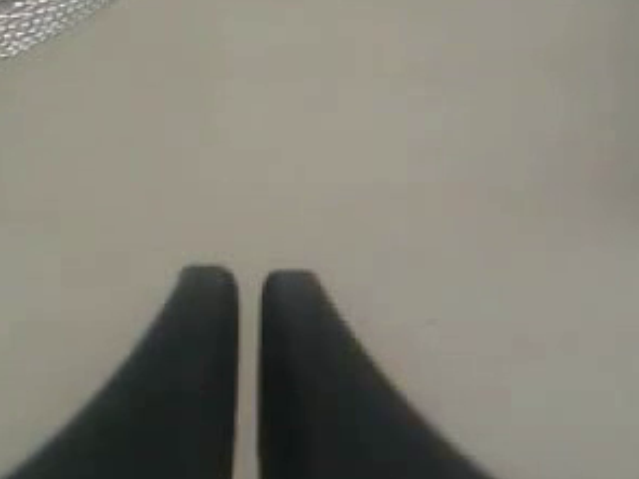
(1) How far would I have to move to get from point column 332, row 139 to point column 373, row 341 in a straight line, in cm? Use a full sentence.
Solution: Point column 332, row 139 and point column 373, row 341 sit about 12.4 centimeters from each other.
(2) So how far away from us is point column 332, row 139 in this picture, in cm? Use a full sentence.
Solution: Looking through the camera, point column 332, row 139 is about 47.9 centimeters away.
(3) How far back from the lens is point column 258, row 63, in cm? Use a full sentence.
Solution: Along the camera's viewing axis, point column 258, row 63 is 52.4 centimeters out.
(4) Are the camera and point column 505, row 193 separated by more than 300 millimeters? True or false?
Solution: true
